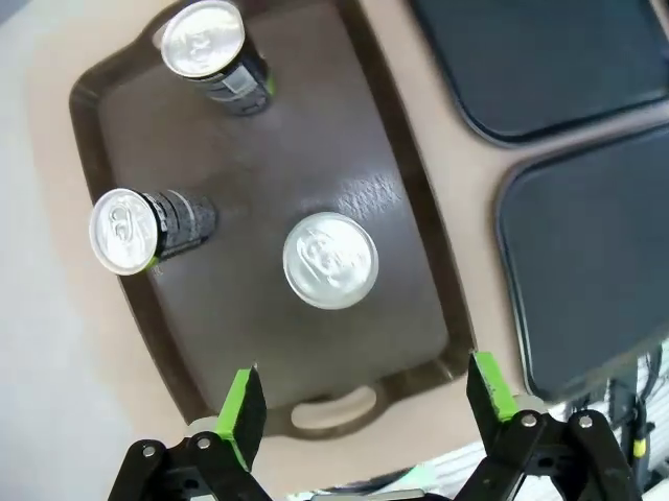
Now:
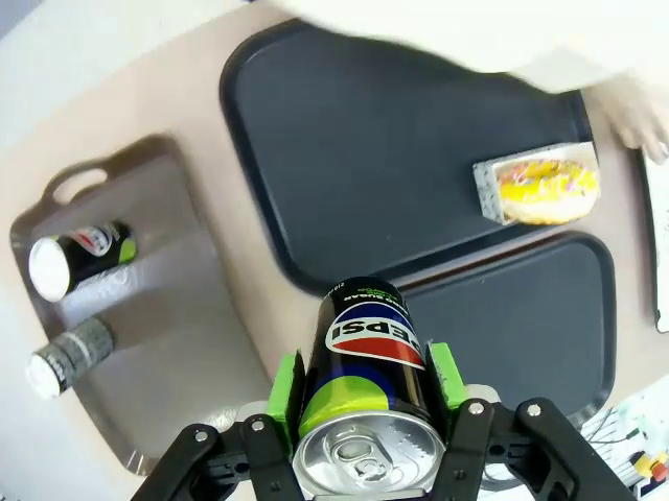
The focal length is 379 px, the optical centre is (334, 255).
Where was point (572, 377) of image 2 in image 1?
out of view
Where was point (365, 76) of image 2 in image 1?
out of view
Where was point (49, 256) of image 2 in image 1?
[213, 16]
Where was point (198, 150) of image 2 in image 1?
out of view
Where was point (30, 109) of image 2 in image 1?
out of view
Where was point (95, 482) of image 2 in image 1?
hidden
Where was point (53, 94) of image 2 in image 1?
out of view
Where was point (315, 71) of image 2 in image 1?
out of view
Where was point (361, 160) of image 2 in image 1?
[521, 24]
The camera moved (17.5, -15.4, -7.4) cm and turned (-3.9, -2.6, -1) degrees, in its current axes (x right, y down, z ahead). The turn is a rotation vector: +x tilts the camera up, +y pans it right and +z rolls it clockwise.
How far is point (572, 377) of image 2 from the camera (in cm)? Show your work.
In image 1: out of view, so can't triangulate
Depth ≈ 38.0 cm
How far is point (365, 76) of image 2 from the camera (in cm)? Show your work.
In image 1: out of view, so can't triangulate
Depth ≈ 32.0 cm
